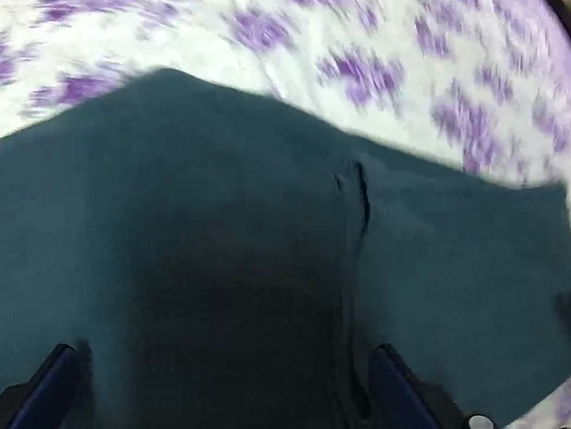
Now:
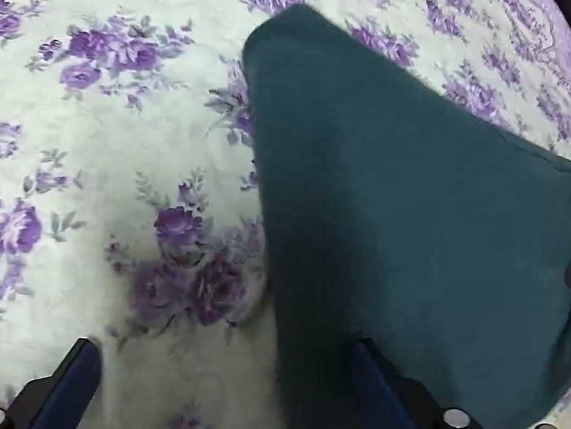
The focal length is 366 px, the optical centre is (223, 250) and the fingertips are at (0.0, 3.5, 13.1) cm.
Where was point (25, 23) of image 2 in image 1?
[18, 68]
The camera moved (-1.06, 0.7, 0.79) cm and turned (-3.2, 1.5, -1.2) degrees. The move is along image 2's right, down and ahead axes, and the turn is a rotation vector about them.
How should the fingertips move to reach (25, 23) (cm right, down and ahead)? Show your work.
In image 1: (18, 68)
Lens distortion: too large to triangulate
Depth by eye ≈ 13.7 cm
Right of the camera ≈ -9.9 cm
Down from the camera ≈ -11.4 cm
From the fingertips = (right, down, depth) − fingertips = (-9.9, -11.4, 13.7) − (0.0, 3.5, 13.1) = (-9.9, -14.9, 0.6) cm
Between the fingers? no
